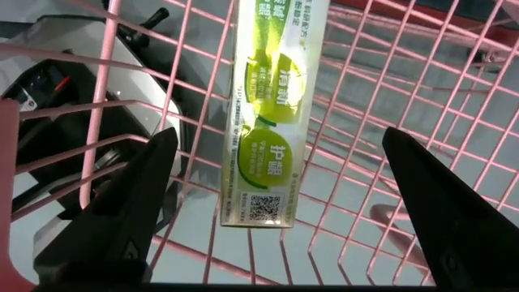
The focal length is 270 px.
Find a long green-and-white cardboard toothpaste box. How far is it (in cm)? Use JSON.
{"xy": [280, 33], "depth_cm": 13.3}
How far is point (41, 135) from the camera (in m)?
0.628
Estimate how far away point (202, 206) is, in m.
0.817
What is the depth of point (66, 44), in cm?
56.3
